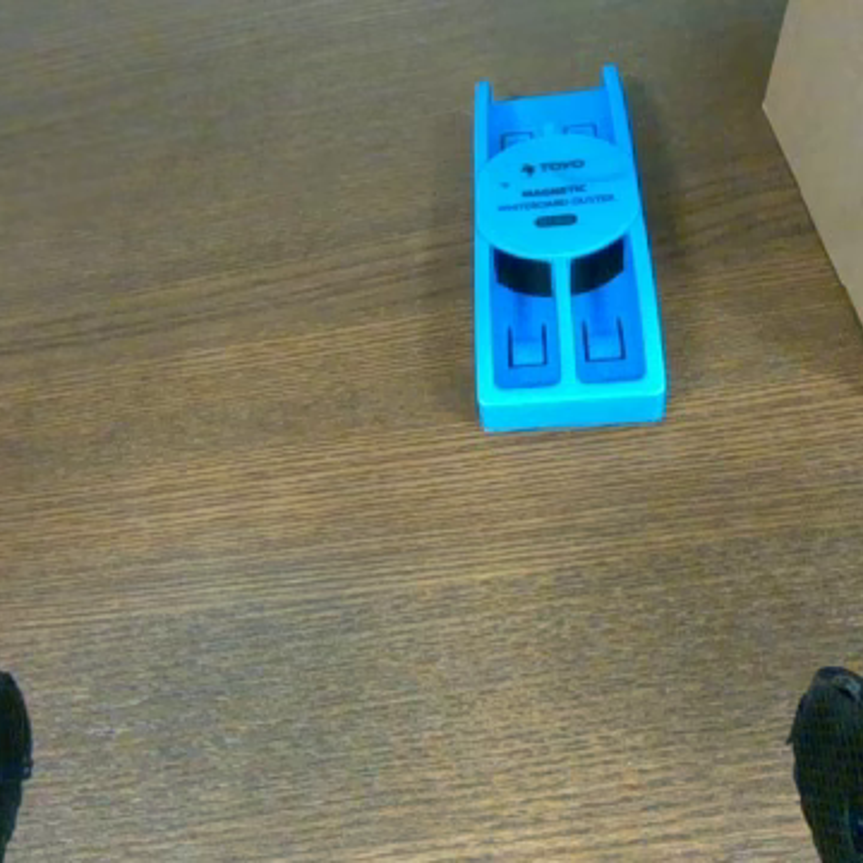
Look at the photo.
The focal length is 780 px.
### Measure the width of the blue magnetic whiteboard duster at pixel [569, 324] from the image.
5.0 centimetres, roughly.

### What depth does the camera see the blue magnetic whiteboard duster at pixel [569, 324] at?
The depth is 22.3 centimetres.

